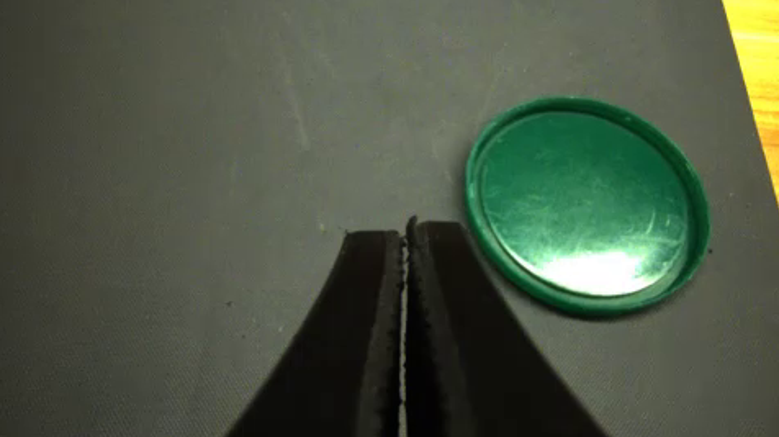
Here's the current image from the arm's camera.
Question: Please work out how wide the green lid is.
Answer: 0.072 metres

